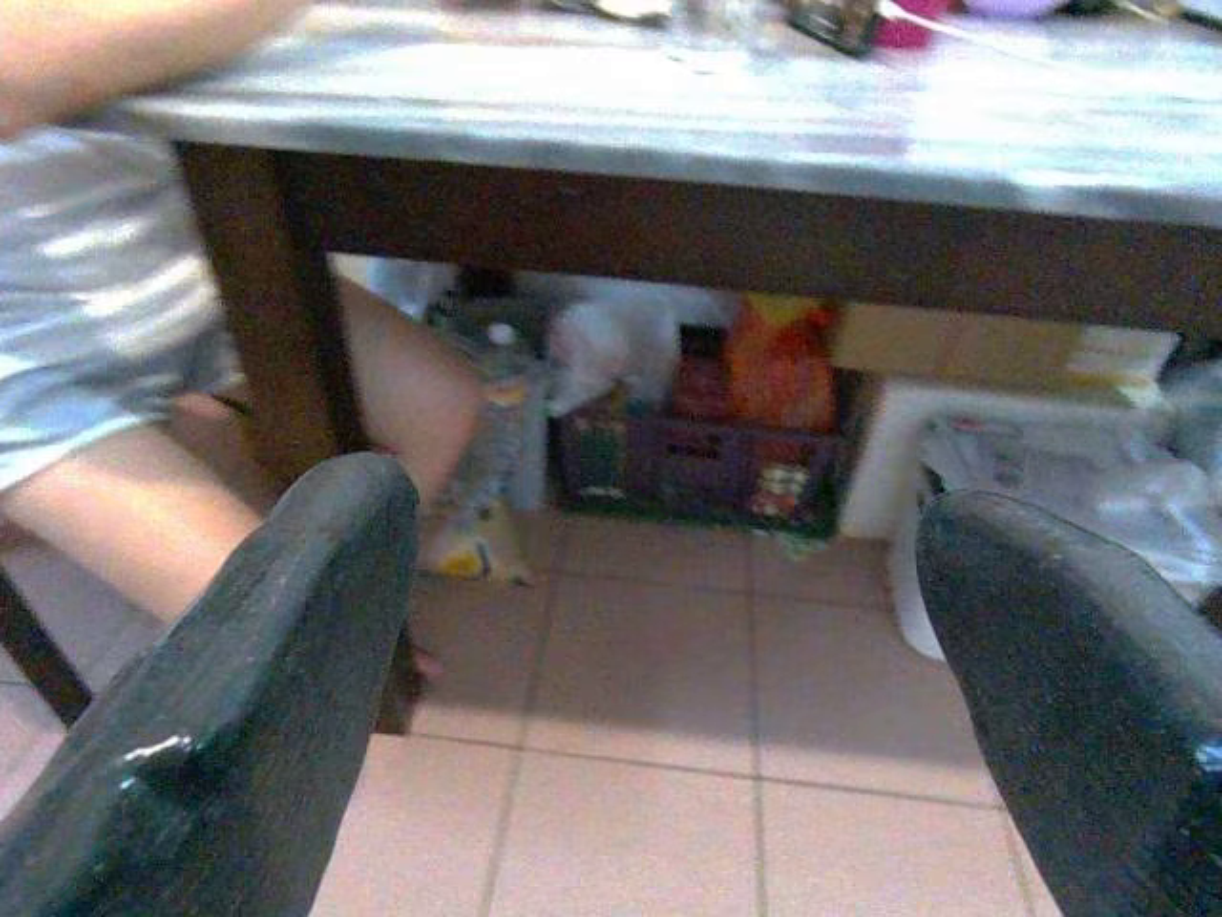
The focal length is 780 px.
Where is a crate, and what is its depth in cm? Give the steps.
Location: (655, 467)
Opposite edges: (560, 455), (831, 486)
Size in the image = √((831 - 560)² + (486 - 455)²) = 273 px
Physical size ≈ 41.7 cm
Depth = focal length · physical size / size in the image = 780 · 41.7 / 273 = 119.1 cm
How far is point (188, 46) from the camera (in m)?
0.447
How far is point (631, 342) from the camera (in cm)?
112.9
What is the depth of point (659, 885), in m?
0.811
